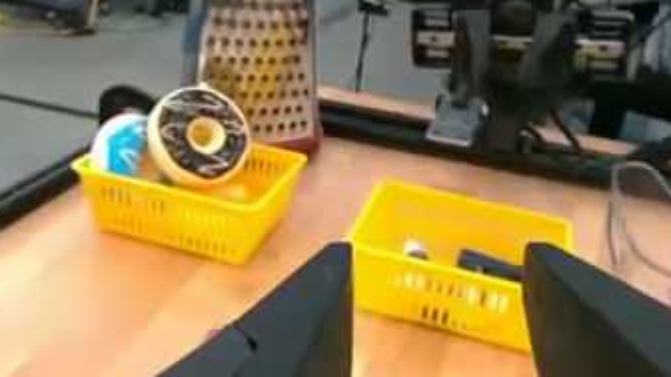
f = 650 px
Prompt: Which side edge of the frame is the doughnut seen at (116, 156) closest to: left or right?
A: right
B: left
Response: B

Prompt: If a curtain were drawn across the photo starting from the left edge, would the toy donut seen at (200, 138) be hidden before the centre is?
A: no
B: yes
Response: B

Prompt: Would the doughnut seen at (116, 156) sit on the right once the photo is rotated through 180 degrees?
A: no
B: yes
Response: B

